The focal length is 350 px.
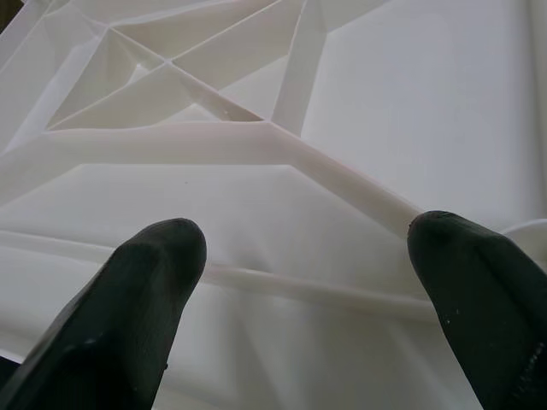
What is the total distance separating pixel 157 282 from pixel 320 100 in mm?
163

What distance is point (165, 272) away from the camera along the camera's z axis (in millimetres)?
73

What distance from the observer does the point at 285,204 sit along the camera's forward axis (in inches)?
6.85

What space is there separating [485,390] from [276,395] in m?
0.084

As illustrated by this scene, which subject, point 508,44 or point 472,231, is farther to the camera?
point 508,44

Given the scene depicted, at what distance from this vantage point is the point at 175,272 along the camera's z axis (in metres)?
0.080

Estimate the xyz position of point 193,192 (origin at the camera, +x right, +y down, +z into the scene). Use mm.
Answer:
(-47, -6, 196)

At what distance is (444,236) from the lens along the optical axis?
3.22 inches

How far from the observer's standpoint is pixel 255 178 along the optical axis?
187 millimetres

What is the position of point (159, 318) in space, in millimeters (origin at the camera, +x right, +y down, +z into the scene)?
(-24, 23, 71)

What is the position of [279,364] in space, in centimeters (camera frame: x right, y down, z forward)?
(0.1, 6.5, 13.9)

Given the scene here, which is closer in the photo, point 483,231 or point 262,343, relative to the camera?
point 483,231

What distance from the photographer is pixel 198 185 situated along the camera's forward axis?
7.75 inches

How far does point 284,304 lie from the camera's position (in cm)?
15.0

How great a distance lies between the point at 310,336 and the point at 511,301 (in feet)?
0.295

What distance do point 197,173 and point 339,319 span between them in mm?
113

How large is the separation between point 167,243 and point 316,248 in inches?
3.51

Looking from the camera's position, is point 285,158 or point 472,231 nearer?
point 472,231

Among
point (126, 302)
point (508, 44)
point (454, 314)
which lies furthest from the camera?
point (508, 44)

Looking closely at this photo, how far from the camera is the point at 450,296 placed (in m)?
0.082

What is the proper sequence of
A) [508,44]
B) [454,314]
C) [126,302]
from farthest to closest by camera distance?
[508,44] → [454,314] → [126,302]

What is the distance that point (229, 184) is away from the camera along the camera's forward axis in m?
0.190
